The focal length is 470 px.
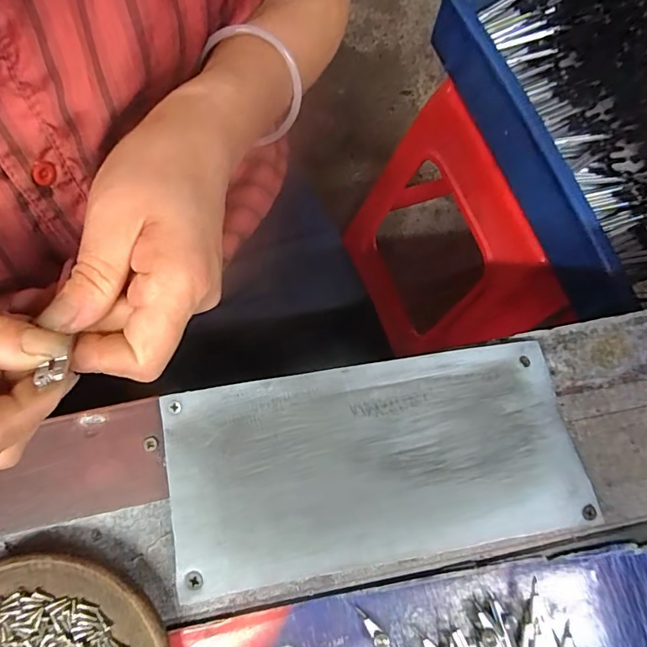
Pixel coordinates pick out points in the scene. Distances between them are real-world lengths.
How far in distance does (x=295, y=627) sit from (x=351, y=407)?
105mm

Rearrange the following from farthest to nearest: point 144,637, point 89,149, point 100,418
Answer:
point 89,149 → point 100,418 → point 144,637

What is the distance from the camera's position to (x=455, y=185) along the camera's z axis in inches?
22.59

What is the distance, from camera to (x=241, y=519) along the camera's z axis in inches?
8.48

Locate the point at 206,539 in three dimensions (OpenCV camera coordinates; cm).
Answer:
(-5.6, 10.1, 21.0)

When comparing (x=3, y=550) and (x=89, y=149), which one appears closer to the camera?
(x=3, y=550)

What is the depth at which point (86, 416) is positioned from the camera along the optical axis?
0.222 meters

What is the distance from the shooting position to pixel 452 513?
0.230 metres

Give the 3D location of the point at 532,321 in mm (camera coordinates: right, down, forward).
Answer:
(209, 0, 513)

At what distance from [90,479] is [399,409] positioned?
157 mm

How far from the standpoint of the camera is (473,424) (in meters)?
0.245

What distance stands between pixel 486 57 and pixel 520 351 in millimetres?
343

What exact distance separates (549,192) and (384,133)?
74.3cm

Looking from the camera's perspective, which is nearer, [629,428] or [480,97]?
[629,428]

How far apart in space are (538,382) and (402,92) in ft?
3.427

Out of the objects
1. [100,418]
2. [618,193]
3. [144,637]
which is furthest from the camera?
[618,193]

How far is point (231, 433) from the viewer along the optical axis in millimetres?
227

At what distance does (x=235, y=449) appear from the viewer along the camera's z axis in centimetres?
22.5

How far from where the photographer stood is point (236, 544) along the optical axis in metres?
0.212

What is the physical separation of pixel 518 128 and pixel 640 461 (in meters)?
0.320

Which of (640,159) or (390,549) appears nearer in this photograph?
(390,549)

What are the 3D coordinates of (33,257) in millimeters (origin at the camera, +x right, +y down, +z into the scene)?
(-174, -39, 266)

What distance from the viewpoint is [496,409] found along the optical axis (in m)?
0.250
